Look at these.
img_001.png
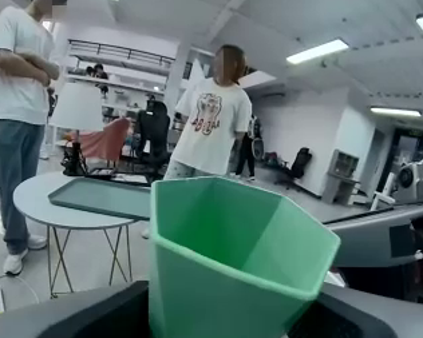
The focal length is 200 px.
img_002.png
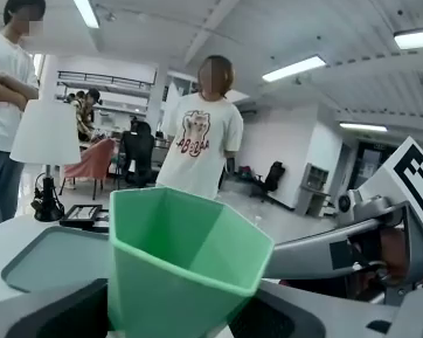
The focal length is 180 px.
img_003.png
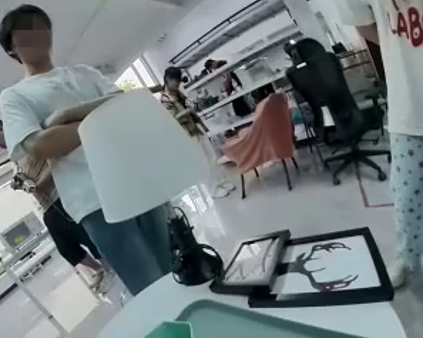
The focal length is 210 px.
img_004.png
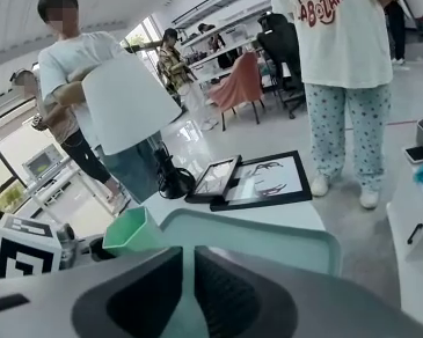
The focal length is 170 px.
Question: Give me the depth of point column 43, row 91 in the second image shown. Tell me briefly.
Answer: Estimated at 3.09 m.

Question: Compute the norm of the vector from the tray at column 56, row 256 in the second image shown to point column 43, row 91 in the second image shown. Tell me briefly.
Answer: ~5.20 m

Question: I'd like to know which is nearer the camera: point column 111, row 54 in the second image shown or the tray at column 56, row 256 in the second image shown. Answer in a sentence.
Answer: The tray at column 56, row 256 in the second image shown sits closer.

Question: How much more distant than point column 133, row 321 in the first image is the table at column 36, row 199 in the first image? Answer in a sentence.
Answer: The table at column 36, row 199 in the first image sits 0.43 m further back.

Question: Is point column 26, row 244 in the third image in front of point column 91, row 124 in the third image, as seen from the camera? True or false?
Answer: false

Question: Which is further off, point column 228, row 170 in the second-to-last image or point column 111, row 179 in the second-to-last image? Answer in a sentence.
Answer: Point column 228, row 170 in the second-to-last image is the farther one.

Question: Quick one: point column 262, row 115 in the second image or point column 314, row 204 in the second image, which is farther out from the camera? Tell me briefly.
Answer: Point column 262, row 115 in the second image, by depth.

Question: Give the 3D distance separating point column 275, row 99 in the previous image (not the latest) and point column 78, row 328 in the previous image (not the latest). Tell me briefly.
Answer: Straight line: 2.63 m.

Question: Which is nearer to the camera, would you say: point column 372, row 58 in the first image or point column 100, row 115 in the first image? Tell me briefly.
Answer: Looks like point column 100, row 115 in the first image.

